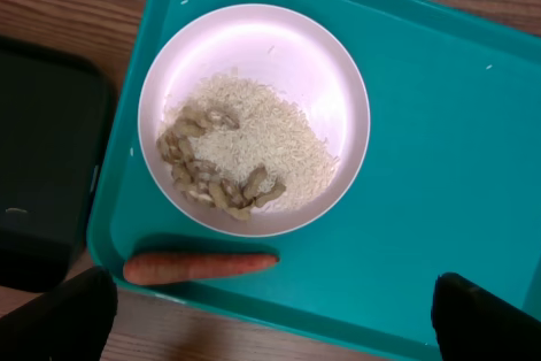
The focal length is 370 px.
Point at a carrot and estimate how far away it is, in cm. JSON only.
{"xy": [157, 268], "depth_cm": 29.9}
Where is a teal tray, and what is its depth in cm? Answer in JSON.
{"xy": [495, 102], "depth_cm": 32.6}
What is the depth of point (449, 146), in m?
0.328
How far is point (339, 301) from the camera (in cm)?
33.7
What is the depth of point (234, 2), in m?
0.308
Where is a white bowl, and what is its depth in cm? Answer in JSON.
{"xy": [260, 40], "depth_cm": 30.7}
